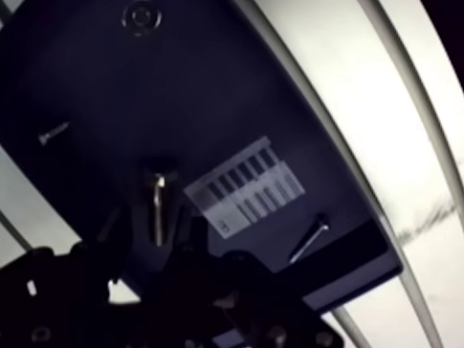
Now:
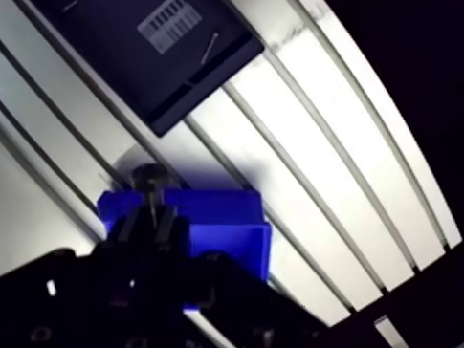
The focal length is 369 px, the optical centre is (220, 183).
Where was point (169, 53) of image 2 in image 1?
[238, 237]
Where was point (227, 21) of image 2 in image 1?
[346, 200]
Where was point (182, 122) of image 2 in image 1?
hidden
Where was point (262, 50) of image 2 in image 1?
[399, 272]
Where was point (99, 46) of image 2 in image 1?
[113, 207]
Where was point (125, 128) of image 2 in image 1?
hidden
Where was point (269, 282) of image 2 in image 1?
out of view
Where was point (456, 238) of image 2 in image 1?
out of view
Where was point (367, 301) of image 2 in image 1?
out of view
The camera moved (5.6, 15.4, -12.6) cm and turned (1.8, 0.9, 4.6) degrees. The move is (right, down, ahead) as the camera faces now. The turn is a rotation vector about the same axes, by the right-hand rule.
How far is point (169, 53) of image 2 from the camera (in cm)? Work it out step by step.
Match in image 1: (238, 237)
Lens distortion: too large to triangulate
Depth ~ 31.8 cm
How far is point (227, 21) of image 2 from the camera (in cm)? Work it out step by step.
Match in image 1: (346, 200)
Lens distortion: too large to triangulate
Depth ~ 30.5 cm
